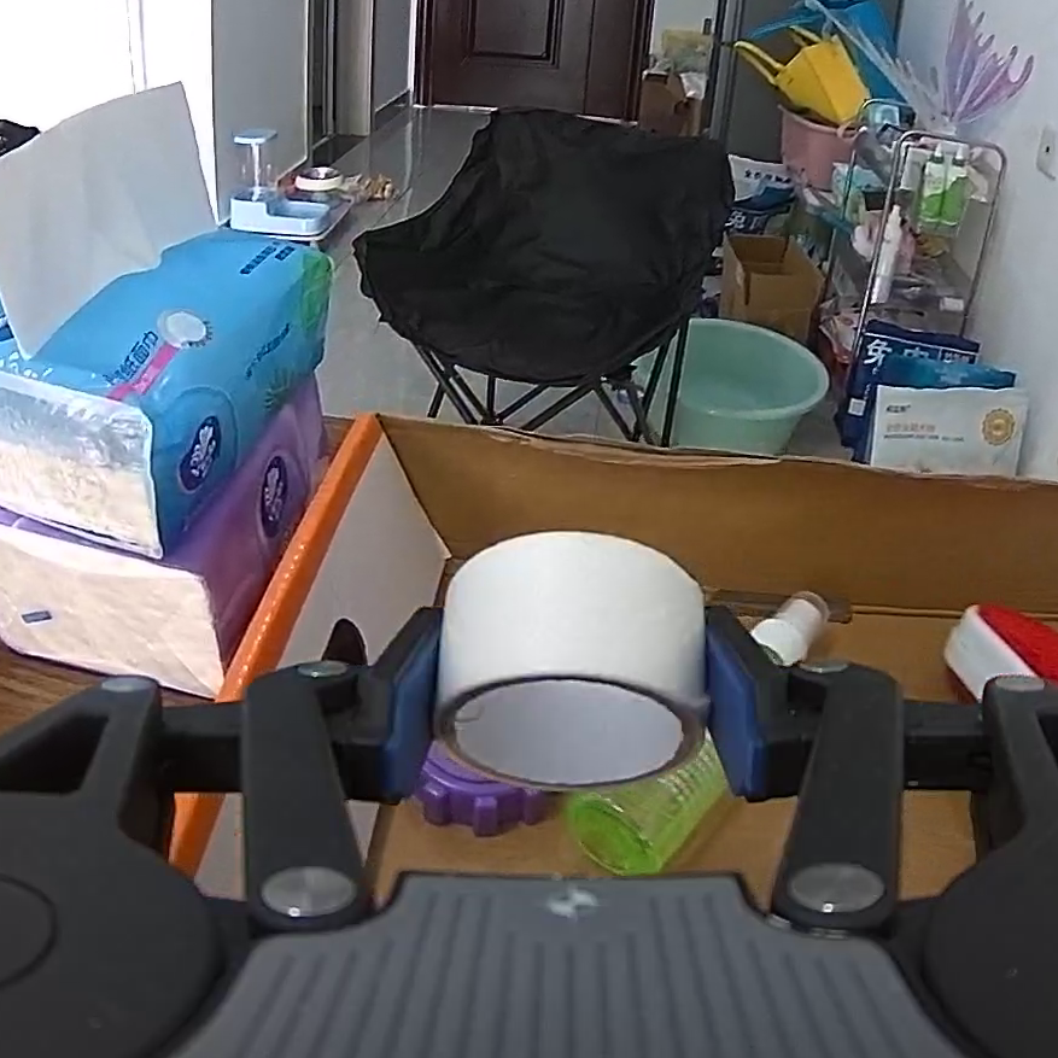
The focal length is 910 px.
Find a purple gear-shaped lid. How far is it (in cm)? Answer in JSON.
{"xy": [462, 796], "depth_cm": 24.2}
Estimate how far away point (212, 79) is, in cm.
231.0
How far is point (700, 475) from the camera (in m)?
0.319
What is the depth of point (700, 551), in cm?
33.4
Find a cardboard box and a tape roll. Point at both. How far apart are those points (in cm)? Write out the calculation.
Cardboard box: at (415, 497), depth ≈ 32.9 cm
Tape roll: at (570, 638), depth ≈ 12.1 cm
Gap in the image plane ≈ 5.9 cm
Depth gap = 32.9 − 12.1 = 20.8 cm
Total distance = √(gap in the image plane² + depth gap²) = √(5.9² + 20.8²) = 21.6 cm
